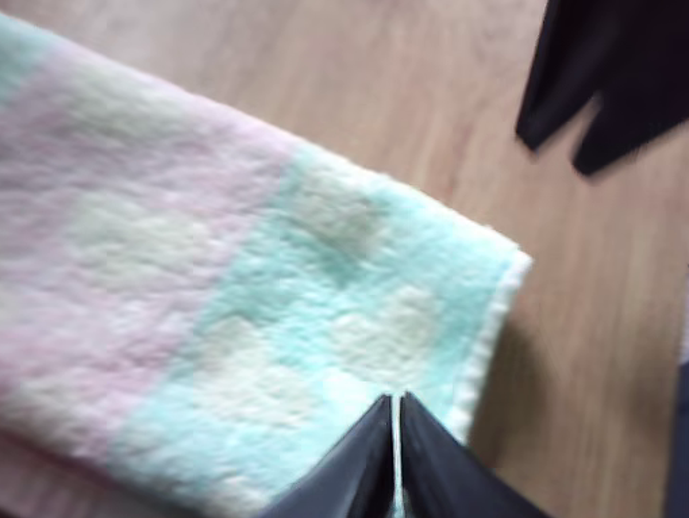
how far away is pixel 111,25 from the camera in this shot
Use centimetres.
about 22.6 centimetres

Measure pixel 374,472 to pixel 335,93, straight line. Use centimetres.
about 16.1 centimetres

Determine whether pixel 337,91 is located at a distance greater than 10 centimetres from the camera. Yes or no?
yes

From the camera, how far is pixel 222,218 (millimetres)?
about 185 millimetres

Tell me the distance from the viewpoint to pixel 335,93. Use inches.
about 8.9 inches

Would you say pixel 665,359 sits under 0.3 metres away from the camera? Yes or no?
yes

